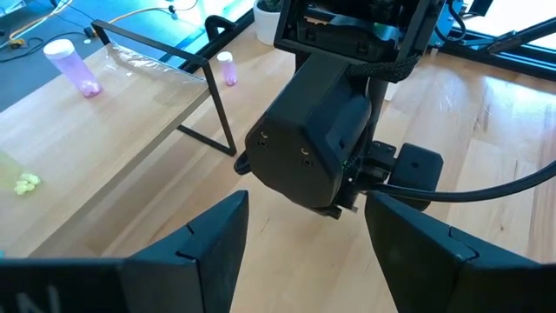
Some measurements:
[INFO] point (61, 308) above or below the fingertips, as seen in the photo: Below
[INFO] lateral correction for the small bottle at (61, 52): Left
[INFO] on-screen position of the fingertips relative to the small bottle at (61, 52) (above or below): Below
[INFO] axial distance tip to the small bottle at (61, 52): 22 cm
